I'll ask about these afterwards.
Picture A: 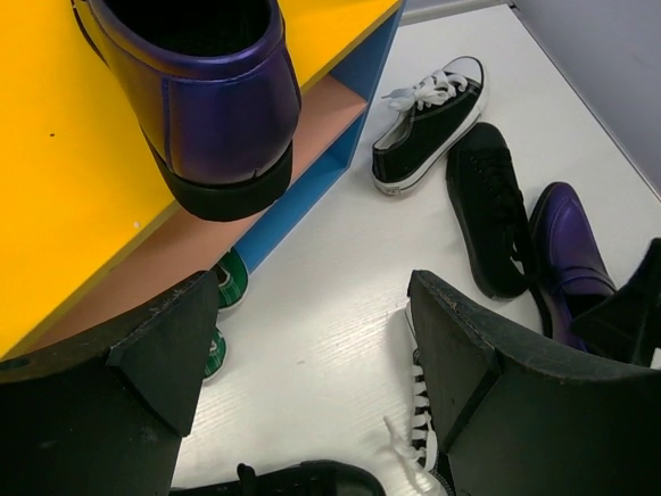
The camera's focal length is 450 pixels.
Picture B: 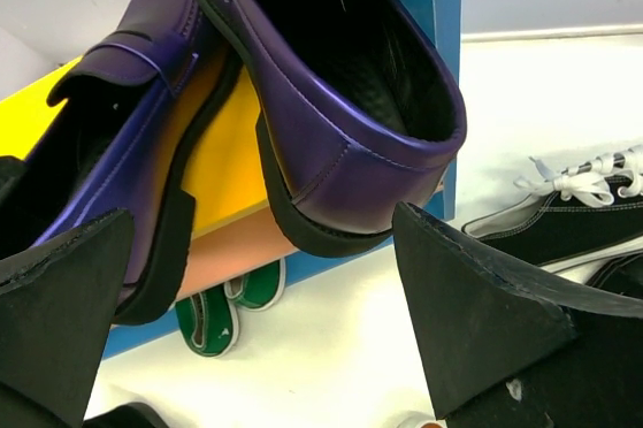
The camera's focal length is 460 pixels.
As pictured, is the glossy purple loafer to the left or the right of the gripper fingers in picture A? left
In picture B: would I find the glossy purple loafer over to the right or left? left
